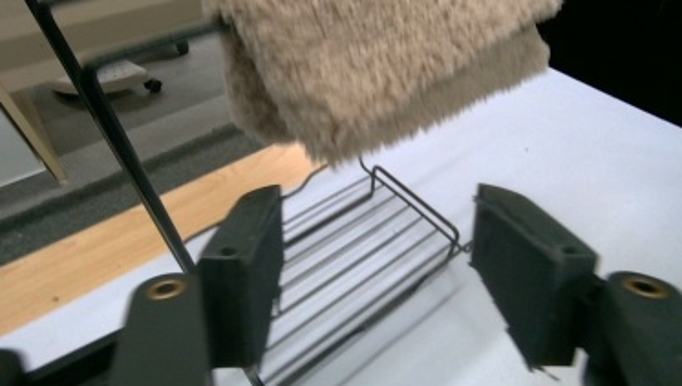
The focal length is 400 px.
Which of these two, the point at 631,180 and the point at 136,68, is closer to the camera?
the point at 631,180

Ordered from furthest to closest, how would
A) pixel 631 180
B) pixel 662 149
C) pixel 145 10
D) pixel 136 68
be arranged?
pixel 136 68
pixel 145 10
pixel 662 149
pixel 631 180

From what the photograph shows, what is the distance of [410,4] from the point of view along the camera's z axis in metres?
0.124

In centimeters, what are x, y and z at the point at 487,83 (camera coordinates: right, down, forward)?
(5.4, -4.1, 14.7)

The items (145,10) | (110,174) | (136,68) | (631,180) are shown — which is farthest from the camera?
(136,68)

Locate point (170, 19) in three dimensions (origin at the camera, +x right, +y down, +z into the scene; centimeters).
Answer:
(-54.1, -55.3, 125.1)

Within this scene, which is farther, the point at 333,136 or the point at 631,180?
the point at 631,180

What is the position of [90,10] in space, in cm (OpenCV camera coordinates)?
(-70.5, -51.5, 110.3)

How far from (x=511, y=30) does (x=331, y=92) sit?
0.237 feet

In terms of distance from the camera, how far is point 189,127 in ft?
4.960

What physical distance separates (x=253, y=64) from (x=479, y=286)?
304 millimetres

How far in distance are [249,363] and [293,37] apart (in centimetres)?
8.3

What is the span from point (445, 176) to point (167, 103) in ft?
4.845

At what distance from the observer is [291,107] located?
0.378ft

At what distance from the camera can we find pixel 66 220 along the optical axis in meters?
1.194

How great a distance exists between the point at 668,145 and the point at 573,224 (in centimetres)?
21.3

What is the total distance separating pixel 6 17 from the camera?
100.2 cm

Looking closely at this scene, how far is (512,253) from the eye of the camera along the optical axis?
0.266ft

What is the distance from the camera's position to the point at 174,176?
132.7 cm

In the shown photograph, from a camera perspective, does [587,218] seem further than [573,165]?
No

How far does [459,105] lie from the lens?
0.472 feet

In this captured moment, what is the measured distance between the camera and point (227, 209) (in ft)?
1.423
